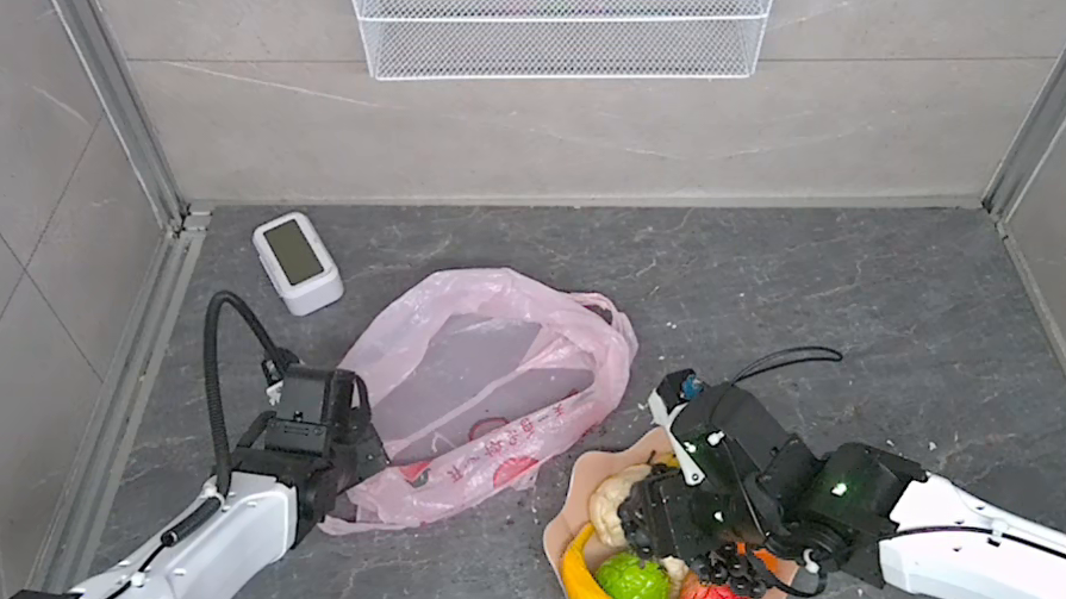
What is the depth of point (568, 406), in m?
0.916
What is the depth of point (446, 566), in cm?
90.4
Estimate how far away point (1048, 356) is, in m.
1.089
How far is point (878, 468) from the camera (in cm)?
57.7
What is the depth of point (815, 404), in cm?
102.5
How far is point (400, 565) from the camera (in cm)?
90.5
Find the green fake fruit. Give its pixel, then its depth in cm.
(643, 586), 80.7 cm
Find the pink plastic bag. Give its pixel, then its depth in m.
(475, 379), 1.045 m
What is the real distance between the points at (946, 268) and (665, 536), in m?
0.675
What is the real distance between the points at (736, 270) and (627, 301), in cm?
15.8
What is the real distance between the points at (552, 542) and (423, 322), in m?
0.277
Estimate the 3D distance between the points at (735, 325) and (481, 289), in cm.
33.5
